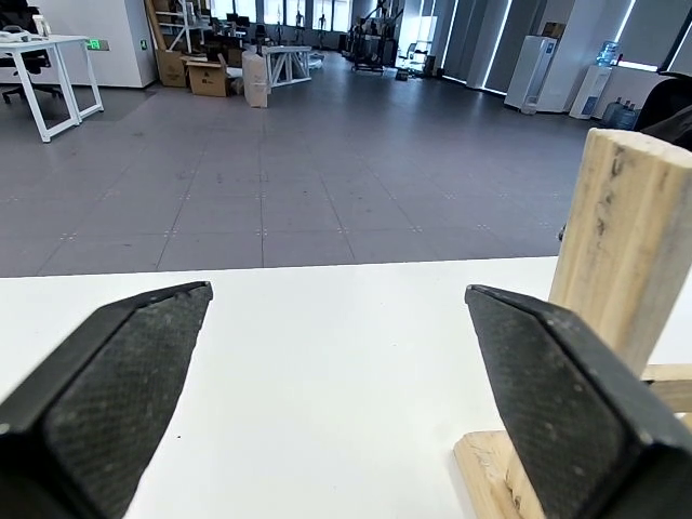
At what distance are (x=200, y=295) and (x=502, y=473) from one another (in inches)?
9.17

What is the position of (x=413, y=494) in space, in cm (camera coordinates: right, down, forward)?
(4.6, 14.6, 22.0)

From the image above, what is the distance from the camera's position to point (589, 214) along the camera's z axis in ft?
0.357

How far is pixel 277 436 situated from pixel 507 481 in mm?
161

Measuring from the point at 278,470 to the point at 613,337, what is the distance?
212 millimetres

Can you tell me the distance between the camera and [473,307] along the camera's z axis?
9.5 centimetres

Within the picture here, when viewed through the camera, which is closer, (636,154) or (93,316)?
(93,316)

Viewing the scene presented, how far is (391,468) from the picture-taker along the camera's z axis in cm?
23.3

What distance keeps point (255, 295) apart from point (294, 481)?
7.77 inches

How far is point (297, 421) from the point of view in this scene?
0.256 meters

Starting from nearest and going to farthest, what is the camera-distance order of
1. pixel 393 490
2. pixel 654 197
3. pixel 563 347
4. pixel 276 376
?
pixel 563 347 < pixel 654 197 < pixel 393 490 < pixel 276 376

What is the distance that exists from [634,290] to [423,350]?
9.39 inches

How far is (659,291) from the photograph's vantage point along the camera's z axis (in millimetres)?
100

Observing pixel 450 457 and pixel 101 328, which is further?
pixel 450 457

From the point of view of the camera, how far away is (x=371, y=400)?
27.6 centimetres

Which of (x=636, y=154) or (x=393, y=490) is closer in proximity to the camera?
(x=636, y=154)

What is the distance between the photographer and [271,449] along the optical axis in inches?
9.34

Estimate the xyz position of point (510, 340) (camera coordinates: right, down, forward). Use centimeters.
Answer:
(3.8, 1.4, 7.5)

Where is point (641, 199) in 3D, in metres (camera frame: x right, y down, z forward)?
(0.081, -0.021, 0.090)

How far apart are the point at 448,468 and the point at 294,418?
119mm

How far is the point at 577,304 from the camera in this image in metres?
0.108

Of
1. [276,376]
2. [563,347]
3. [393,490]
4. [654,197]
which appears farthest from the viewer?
[276,376]

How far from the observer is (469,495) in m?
0.223
